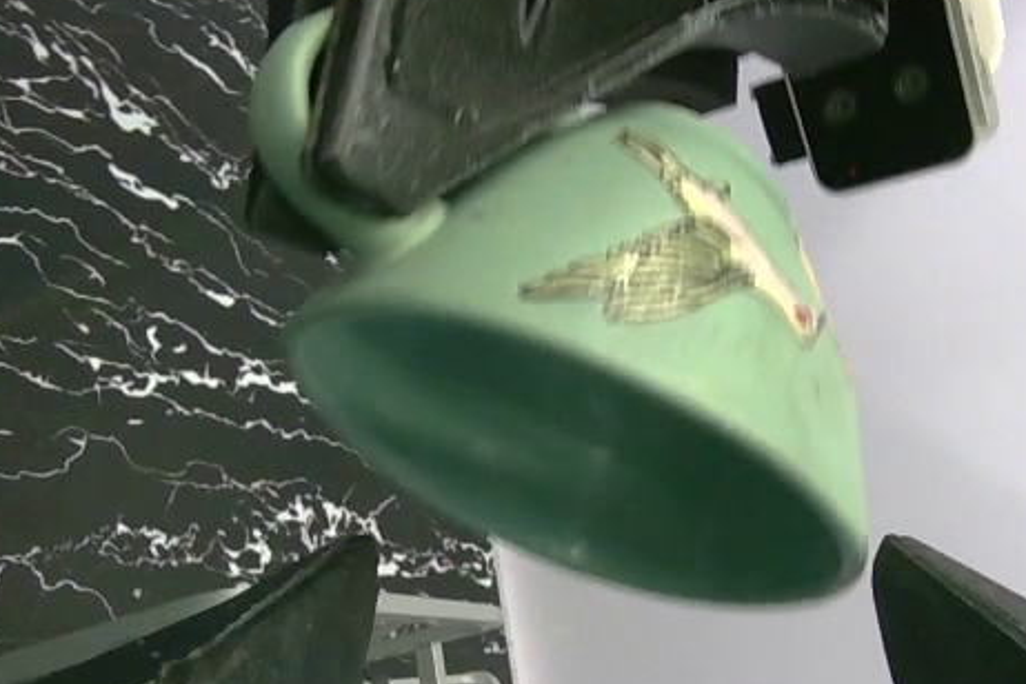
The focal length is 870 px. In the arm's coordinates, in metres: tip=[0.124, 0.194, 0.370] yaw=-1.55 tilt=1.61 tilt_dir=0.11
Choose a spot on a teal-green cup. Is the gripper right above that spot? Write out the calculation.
Teal-green cup: pixel (582, 351)
Going straight down, the gripper lands at: (622, 551)
Error right in the picture ≈ -0.053 m
Error up in the picture ≈ -0.017 m (measured in the arm's xy plane; from this camera angle, the point appears above the landing spot)
Picture right, in the arm's axes = (cos(yaw), sin(yaw)) = (cos(-1.55), sin(-1.55)) = (0.021, -1.000)
Picture up, in the arm's axes = (-sin(yaw), cos(yaw)) = (1.000, 0.021)
Move = error right × picture right + error up × picture up = -0.053 × (0.021, -1.000) + (-0.017) × (1.000, 0.021) = (-0.018, 0.053) m
Goal = tip + move = (0.124, 0.194) + (-0.018, 0.053) = (0.106, 0.247) m
Length of the move = √((-0.018)² + 0.053²) = 0.056 m
Lined up (within 0.02 m)? 0.056 ≥ 0.02, so no
